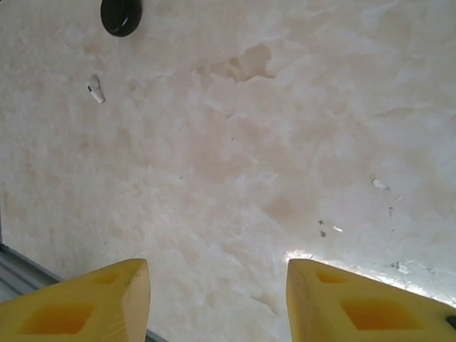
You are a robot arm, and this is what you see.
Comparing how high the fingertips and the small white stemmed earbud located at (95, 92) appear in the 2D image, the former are lower.
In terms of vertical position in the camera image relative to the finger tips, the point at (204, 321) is further down.
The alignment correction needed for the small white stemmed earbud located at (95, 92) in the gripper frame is 0.133 m left and 0.069 m down.
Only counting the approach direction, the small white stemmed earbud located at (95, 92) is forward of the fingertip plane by 0.333 m.
